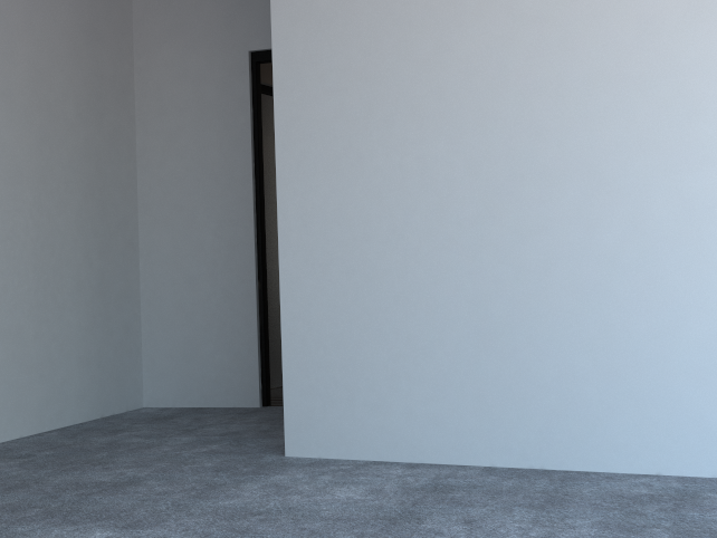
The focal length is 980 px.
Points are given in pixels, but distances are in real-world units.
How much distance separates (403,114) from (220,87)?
7.61 feet

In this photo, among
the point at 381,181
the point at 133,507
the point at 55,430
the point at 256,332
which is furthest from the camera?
the point at 256,332

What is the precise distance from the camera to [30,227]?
5152 mm

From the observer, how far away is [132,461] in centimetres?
419

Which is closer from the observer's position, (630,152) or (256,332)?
(630,152)

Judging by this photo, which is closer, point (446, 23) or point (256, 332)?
point (446, 23)

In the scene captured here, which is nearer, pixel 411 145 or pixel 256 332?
pixel 411 145

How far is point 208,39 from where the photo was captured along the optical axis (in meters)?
5.92

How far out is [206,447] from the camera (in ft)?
14.7

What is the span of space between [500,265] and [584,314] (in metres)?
0.37

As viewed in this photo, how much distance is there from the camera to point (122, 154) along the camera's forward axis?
19.5 ft

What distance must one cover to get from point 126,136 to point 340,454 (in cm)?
284

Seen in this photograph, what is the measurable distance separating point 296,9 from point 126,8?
2318mm

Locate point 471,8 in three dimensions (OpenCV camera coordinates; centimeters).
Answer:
(43, -99, 370)

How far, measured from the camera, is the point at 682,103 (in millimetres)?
3325

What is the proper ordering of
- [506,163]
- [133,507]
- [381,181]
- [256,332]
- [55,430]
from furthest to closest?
1. [256,332]
2. [55,430]
3. [381,181]
4. [506,163]
5. [133,507]

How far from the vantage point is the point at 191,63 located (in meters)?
5.96

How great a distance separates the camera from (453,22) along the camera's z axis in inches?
147

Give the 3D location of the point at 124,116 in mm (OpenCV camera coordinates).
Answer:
(-1389, -912, 5976)

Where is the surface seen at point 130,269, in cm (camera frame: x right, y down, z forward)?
(-135, 0, 598)

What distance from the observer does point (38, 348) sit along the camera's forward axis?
17.0 feet

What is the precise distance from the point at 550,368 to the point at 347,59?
1.48 metres

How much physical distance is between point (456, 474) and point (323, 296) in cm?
93
